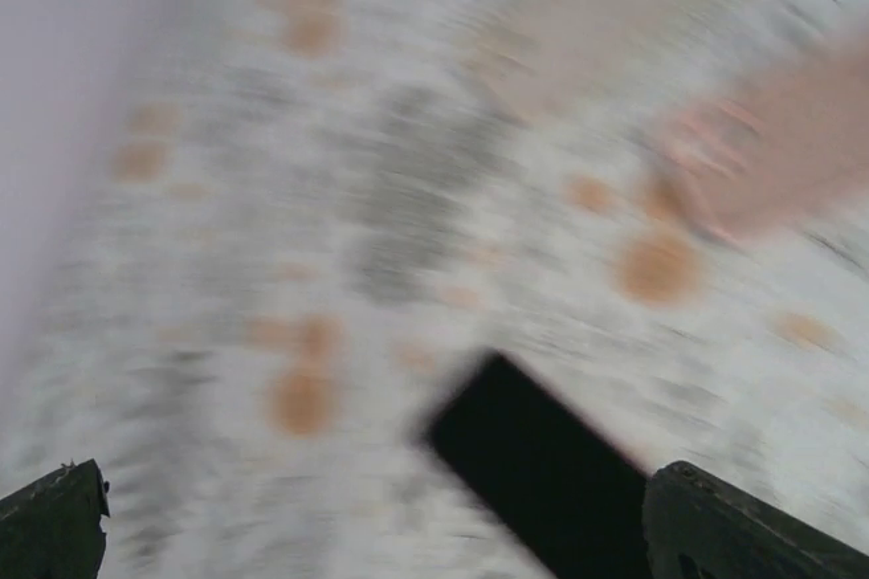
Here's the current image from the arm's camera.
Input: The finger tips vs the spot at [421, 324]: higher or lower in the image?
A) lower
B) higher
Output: A) lower
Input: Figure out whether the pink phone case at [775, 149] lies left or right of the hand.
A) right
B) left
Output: A) right
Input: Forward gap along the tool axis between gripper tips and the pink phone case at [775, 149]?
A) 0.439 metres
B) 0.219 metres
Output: B) 0.219 metres
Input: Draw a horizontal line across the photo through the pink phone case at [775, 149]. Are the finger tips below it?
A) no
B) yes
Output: B) yes
